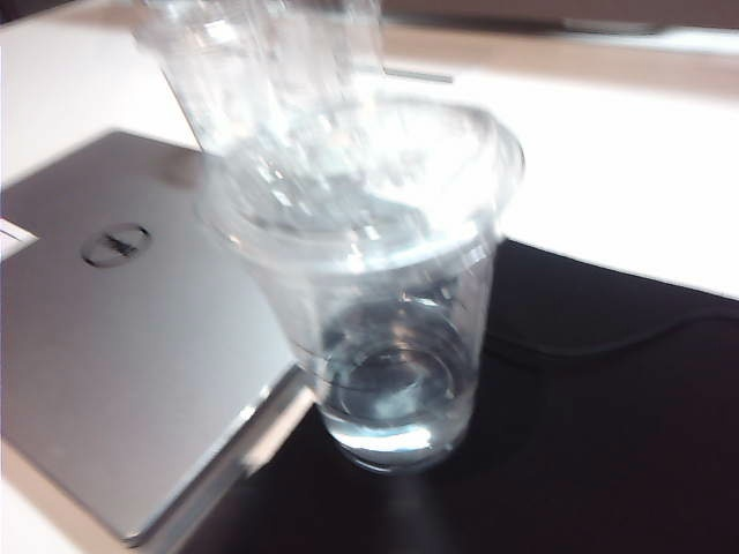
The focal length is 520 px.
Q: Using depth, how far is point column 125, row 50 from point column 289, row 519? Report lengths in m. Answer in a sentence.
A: The Euclidean distance from point column 125, row 50 to point column 289, row 519 measures 0.737m.
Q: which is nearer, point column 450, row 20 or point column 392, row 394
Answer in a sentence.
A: Of point column 450, row 20 and point column 392, row 394, the camera is closer to point column 392, row 394.
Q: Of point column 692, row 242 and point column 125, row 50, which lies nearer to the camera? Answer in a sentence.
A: When point column 692, row 242 and point column 125, row 50 are compared by distance to the camera, the closer is point column 692, row 242.
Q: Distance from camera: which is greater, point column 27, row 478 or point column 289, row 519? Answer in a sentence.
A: Between point column 27, row 478 and point column 289, row 519, the more distant from the lens is point column 27, row 478.
